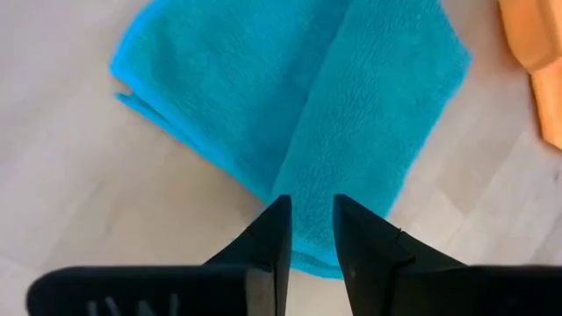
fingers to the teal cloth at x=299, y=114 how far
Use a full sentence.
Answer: The Euclidean distance from the gripper fingertips to the teal cloth at x=299, y=114 is 2.4 inches.
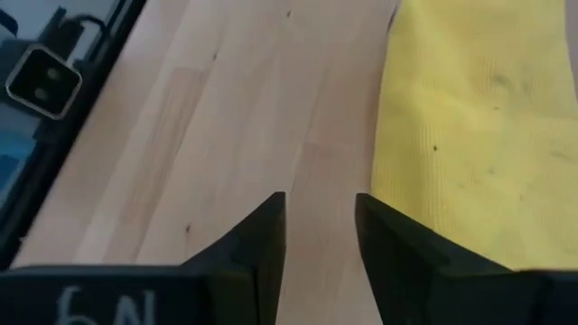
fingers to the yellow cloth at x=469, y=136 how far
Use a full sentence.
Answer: The Euclidean distance from the gripper fingertips to the yellow cloth at x=469, y=136 is 4.7 inches.
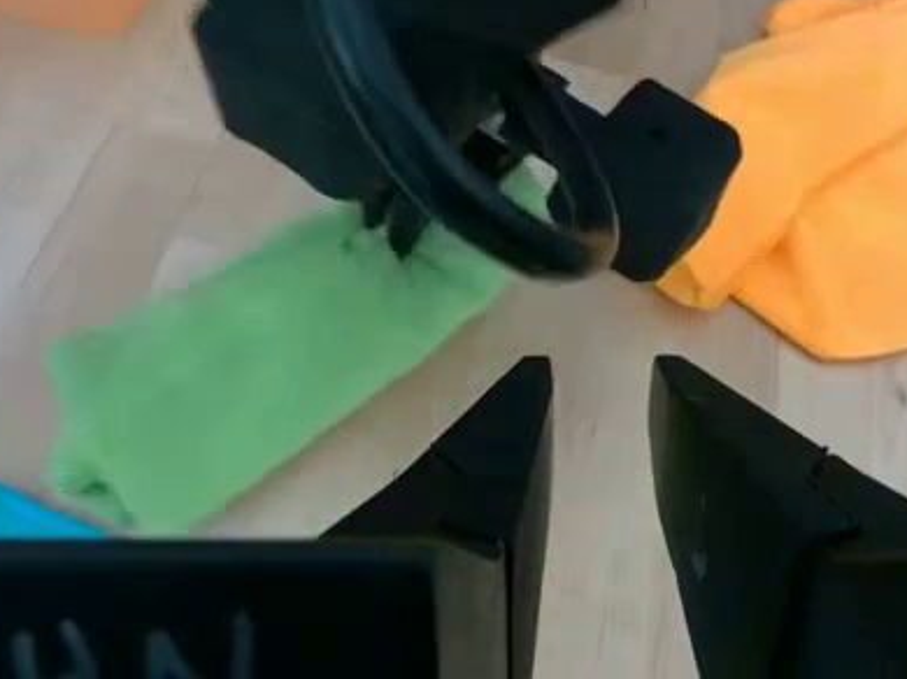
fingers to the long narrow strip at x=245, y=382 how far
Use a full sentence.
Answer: The Euclidean distance from the gripper fingertips to the long narrow strip at x=245, y=382 is 8.7 inches.
